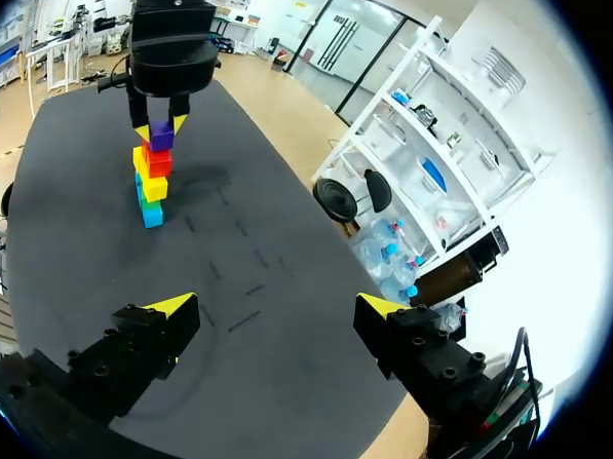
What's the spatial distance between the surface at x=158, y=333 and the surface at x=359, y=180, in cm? About 156.3 cm.
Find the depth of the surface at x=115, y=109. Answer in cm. About 33.1 cm.
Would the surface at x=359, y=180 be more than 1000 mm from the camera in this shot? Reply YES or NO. YES.
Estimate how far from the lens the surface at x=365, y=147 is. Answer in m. About 1.405 m.
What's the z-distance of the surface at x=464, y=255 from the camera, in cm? About 123.8 cm.
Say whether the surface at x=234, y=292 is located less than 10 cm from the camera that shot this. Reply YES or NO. NO.
